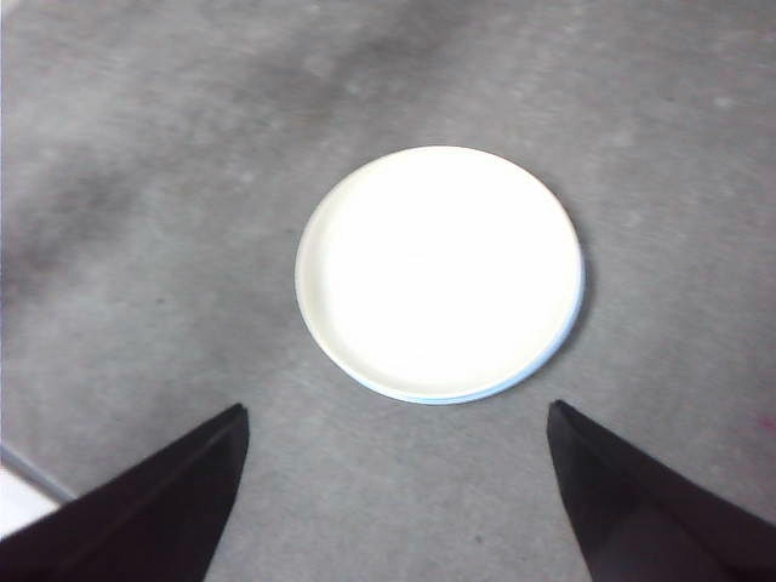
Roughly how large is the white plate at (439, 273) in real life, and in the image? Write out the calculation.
Actual span ≈ 21.8 cm
Edge pixels: (295, 275), (585, 275)
Apparent span = 585 - 295 = 290 px
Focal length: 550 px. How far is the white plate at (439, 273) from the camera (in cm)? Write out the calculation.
Depth = focal length · actual span / apparent span = 550 · 21.8 / 290 = 41.3 cm
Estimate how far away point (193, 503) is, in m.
0.096
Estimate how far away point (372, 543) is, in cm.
34.9
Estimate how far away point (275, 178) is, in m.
0.496
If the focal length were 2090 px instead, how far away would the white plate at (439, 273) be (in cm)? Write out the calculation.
Depth = focal length · actual span / apparent span = 2090 · 21.8 / 290 = 157.1 cm
